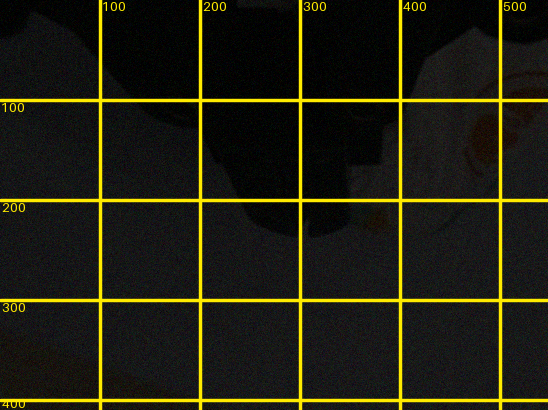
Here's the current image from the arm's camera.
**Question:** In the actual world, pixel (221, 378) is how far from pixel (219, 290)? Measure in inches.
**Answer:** 1.8

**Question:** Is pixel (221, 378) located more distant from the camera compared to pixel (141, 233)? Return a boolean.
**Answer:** True

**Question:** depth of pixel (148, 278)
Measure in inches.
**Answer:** 7.4

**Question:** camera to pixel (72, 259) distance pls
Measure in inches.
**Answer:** 7.1

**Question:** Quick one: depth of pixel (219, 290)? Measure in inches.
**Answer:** 7.7

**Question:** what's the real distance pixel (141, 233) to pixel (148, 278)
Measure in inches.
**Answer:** 0.7

